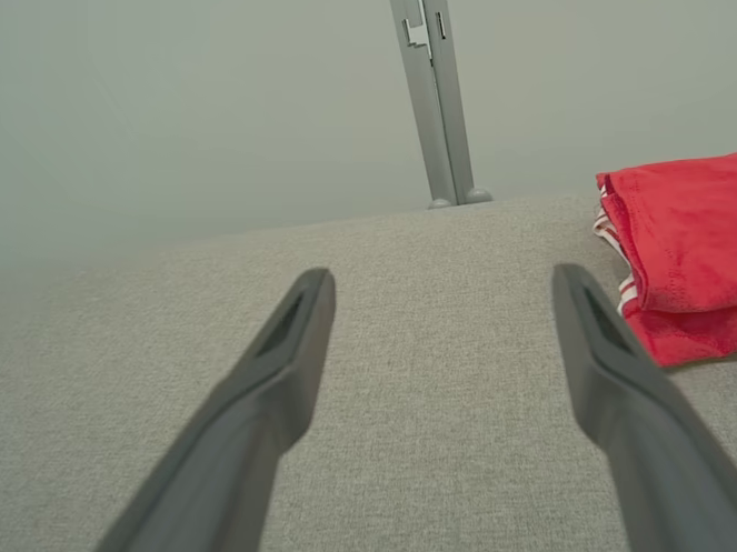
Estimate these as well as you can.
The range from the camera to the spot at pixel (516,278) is 36.3 cm.
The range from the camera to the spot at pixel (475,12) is 67.5 cm.
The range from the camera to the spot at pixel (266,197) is 87.3 cm.
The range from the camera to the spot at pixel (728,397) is 24.7 cm.
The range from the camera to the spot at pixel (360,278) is 41.2 cm.
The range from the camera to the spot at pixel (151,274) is 51.7 cm.
